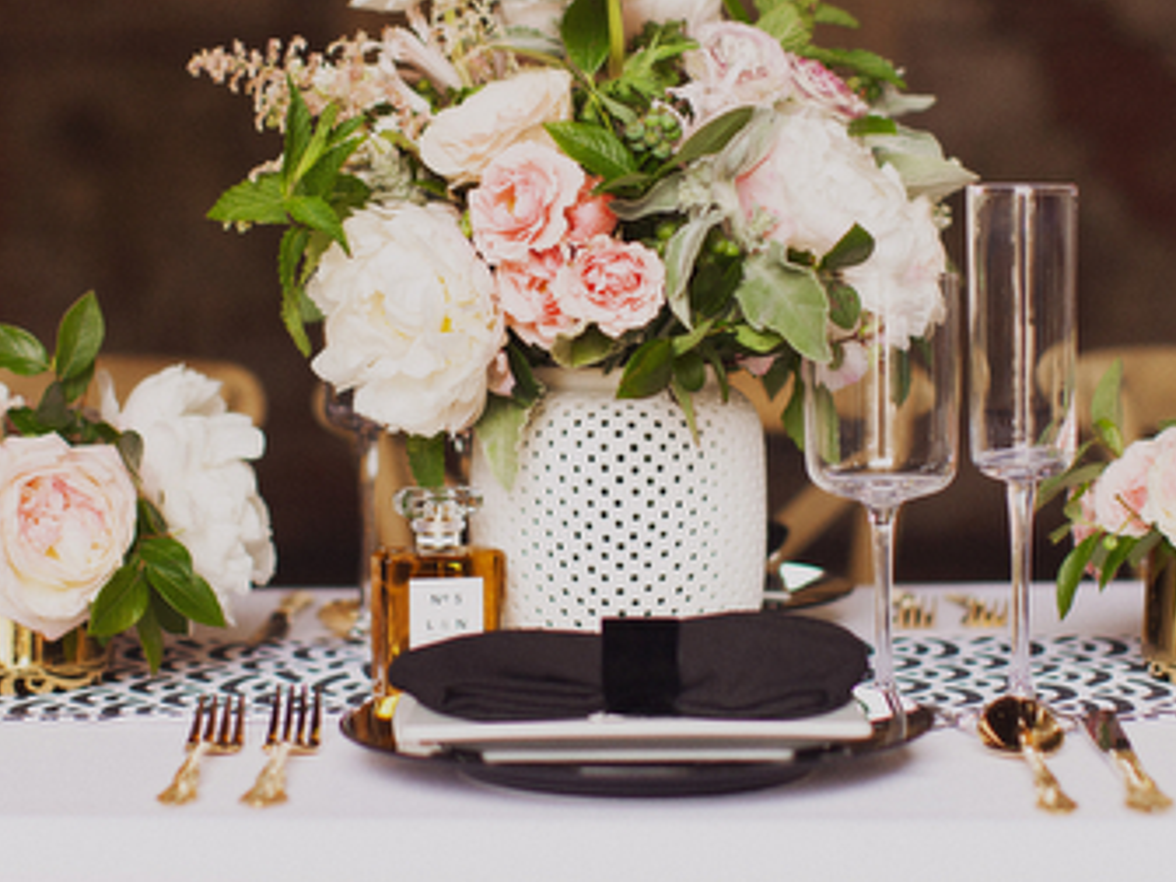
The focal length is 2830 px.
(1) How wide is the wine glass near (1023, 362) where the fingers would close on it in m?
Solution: 0.05m
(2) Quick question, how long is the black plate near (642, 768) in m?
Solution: 0.26m
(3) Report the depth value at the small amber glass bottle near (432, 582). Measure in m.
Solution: 1.47m
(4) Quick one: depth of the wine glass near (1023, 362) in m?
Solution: 1.41m
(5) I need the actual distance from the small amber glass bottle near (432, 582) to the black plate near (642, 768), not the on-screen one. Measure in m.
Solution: 0.21m
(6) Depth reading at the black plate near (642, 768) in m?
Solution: 1.30m
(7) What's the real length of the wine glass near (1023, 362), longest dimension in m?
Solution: 0.26m
